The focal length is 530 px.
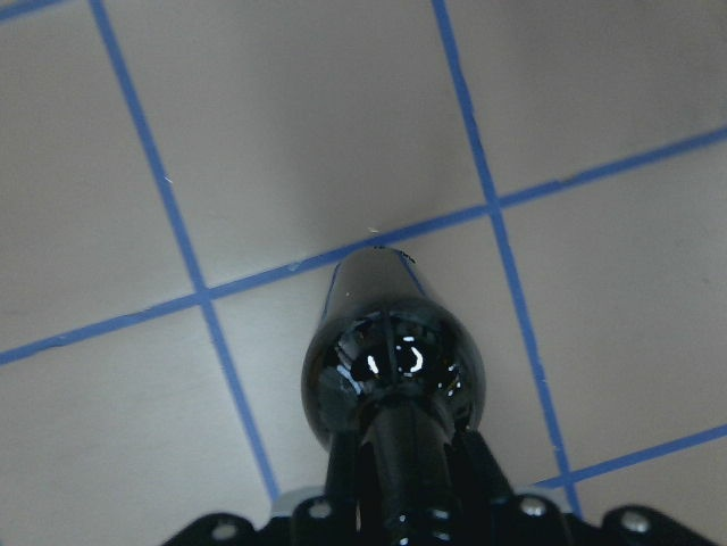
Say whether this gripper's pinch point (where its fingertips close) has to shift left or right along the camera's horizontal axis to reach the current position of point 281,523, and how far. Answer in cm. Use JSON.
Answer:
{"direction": "left", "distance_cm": 3.1}

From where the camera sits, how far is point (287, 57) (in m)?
0.399

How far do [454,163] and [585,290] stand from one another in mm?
150

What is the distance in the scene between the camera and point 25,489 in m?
0.438

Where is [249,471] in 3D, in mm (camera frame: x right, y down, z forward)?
(-100, 167, 441)

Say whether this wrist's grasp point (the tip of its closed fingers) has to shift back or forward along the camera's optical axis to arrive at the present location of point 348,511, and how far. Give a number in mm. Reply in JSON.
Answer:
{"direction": "back", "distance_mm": 46}

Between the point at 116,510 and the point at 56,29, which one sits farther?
the point at 116,510

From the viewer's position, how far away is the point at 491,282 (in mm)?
426

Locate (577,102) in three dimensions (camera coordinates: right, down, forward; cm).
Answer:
(16.3, -13.2, 41.0)

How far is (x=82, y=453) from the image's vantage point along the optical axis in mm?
435

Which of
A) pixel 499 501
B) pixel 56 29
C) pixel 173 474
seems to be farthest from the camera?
pixel 173 474

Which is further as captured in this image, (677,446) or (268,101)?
(677,446)

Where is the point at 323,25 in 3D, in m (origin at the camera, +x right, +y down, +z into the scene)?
(-0.034, -0.186, 0.397)

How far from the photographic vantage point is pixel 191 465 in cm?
43.9

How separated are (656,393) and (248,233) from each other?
36.4 centimetres

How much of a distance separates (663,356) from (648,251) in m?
0.090

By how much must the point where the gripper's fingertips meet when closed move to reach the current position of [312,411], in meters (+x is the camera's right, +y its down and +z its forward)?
(-0.031, -0.009, 0.025)

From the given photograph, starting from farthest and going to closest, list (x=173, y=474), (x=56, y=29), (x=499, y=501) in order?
1. (x=173, y=474)
2. (x=56, y=29)
3. (x=499, y=501)

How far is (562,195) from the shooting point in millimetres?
419

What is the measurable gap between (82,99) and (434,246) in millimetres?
293

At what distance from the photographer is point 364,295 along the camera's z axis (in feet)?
0.670

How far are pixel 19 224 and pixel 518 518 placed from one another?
1.431 ft

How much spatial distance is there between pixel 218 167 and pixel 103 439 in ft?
0.800

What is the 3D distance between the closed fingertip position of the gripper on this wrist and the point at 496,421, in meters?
0.305

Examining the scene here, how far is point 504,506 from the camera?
0.116 metres

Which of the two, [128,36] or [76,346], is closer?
[128,36]

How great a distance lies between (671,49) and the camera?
16.00 inches
